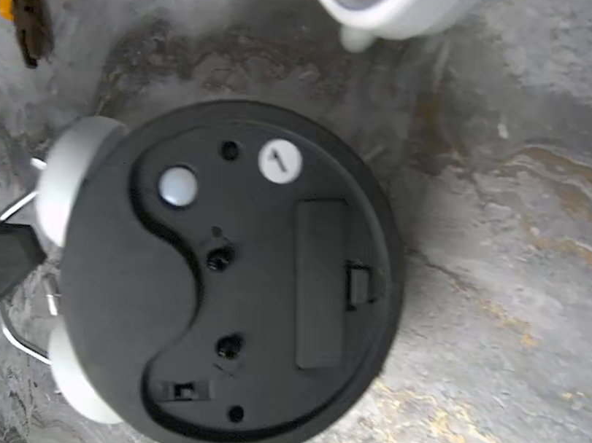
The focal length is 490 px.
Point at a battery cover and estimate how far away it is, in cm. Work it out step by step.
Position in the image: (322, 286)
Opposite edges: (319, 368), (321, 200)
Apparent size = sqrt((321 - 319)^2 + (368 - 200)^2) = 168 px
Actual size ≈ 5.0 cm
Distance from the camera = focal length * actual size / apparent size = 490 * 5.0 / 168 = 14.6 cm
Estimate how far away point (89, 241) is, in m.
0.156
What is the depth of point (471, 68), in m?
0.178
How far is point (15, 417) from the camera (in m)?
0.517
